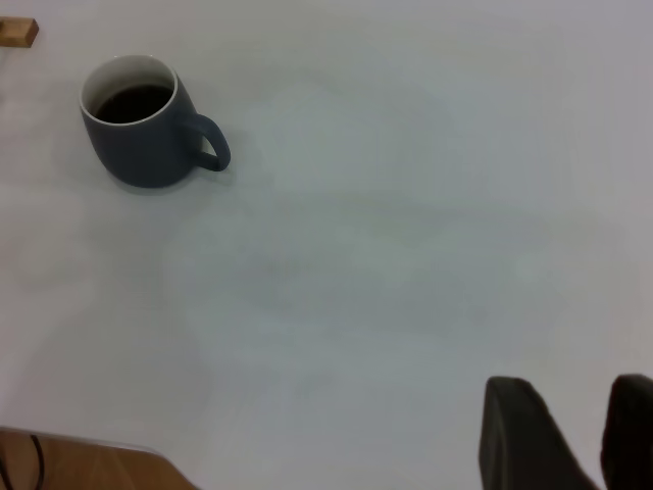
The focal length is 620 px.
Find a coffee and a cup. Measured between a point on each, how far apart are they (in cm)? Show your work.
Coffee: pixel (133, 104), depth: about 56.7 cm
Cup: pixel (153, 150), depth: about 53.8 cm
Offset across the image: about 5.3 cm
Depth offset = 56.7 - 53.8 = 2.9 cm
Straight-line distance = sqrt(offset across the image^2 + depth offset^2) = sqrt(5.3^2 + 2.9^2) = 6.0 cm
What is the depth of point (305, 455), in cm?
46.2
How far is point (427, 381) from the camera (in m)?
0.49
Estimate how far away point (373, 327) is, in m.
0.52
